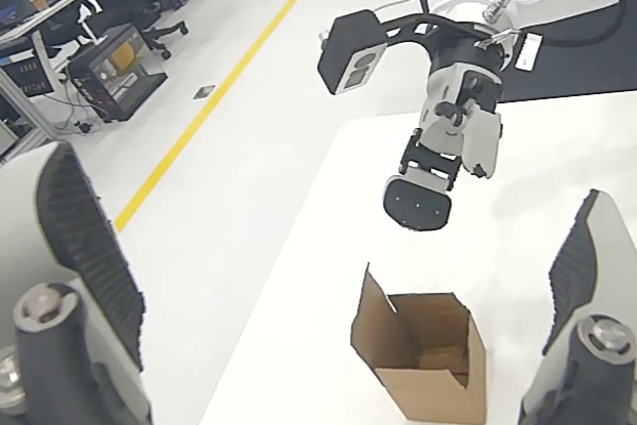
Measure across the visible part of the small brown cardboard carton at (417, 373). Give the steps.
Physical size ≈ 13.2 cm
Opposite edges: (407, 418), (438, 292)
Size in pixels = √((438 - 407)² + (418 - 292)²) = 130 px
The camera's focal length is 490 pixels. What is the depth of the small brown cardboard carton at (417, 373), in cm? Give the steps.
Depth = focal length · physical size / size in pixels = 490 · 13.2 / 130 = 49.8 cm
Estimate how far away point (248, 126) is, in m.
2.47
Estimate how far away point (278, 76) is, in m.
2.75
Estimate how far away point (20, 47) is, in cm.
307.2
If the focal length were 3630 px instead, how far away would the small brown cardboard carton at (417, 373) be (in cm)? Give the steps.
Depth = focal length · physical size / size in pixels = 3630 · 13.2 / 130 = 368.6 cm
